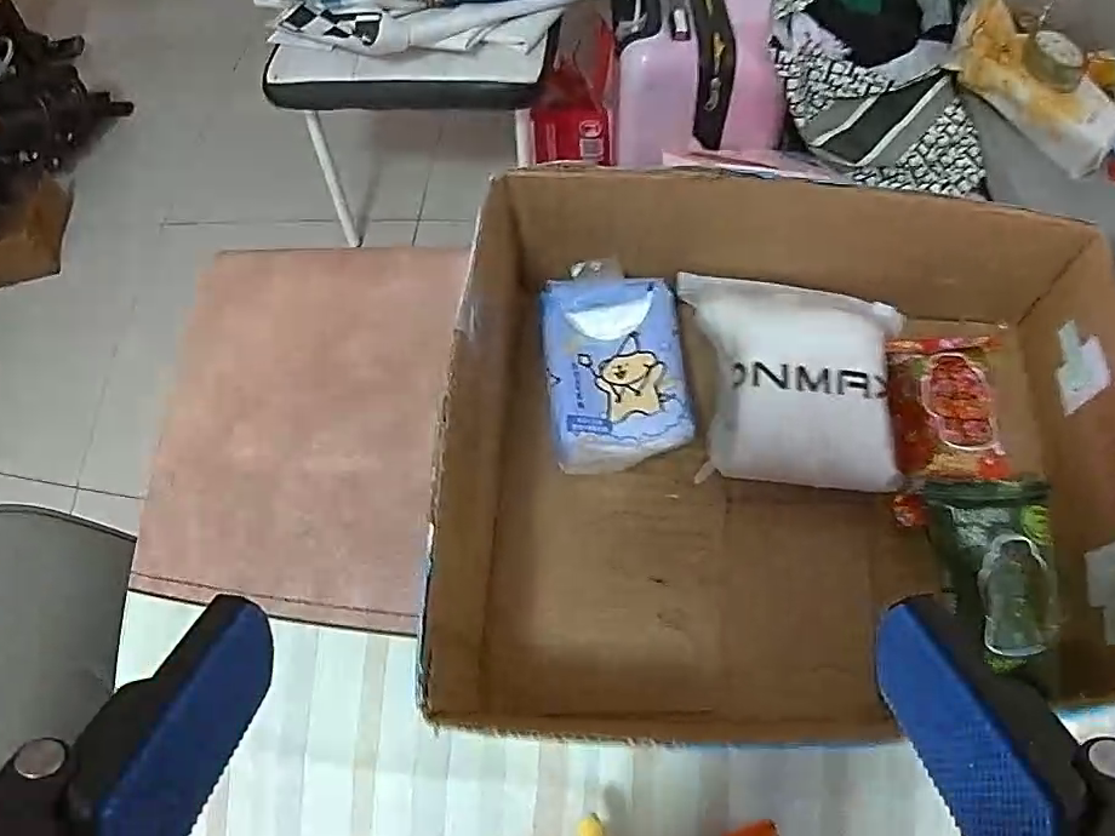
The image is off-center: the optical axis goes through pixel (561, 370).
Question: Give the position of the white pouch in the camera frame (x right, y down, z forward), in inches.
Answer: (4.5, 0.3, 14.0)

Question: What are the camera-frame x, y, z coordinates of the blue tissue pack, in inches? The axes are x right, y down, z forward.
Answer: (0.9, 0.2, 15.2)

